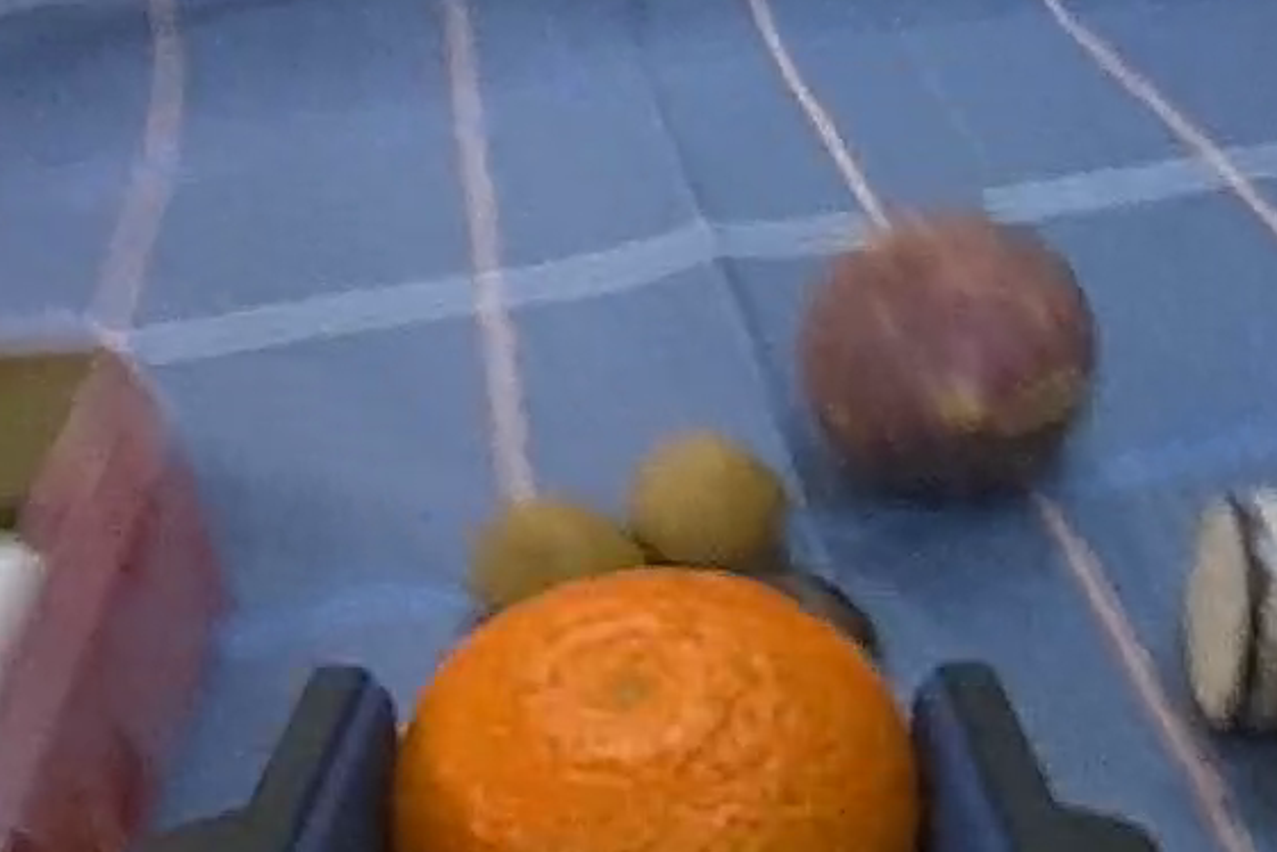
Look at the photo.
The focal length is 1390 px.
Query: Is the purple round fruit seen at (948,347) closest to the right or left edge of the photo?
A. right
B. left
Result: A.
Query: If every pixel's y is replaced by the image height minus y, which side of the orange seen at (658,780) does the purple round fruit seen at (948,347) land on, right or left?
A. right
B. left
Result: A.
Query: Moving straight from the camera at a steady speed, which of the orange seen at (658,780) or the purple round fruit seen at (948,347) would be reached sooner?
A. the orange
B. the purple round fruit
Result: A.
